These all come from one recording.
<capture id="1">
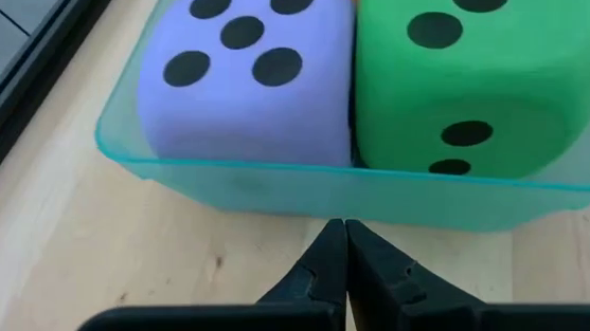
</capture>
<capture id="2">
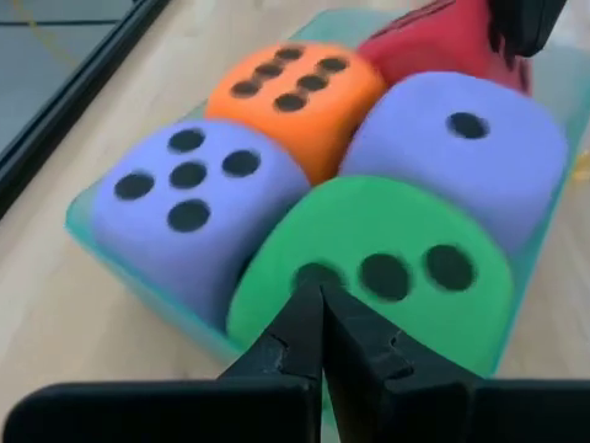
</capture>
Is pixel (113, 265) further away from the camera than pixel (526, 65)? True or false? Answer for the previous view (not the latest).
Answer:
true
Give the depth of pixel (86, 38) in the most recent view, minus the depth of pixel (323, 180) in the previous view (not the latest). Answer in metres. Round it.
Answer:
2.17 metres
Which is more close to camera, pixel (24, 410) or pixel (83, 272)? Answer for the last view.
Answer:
pixel (24, 410)
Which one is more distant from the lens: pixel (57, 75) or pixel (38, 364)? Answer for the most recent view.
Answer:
pixel (57, 75)
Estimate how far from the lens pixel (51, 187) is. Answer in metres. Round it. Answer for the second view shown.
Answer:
approx. 0.29 metres
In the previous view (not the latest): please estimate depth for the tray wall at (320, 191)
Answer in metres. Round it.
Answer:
approx. 0.13 metres
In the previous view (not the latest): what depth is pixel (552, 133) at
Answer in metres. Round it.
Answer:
approx. 0.11 metres
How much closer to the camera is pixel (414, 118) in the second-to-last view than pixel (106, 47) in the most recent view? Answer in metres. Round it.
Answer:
0.28 metres
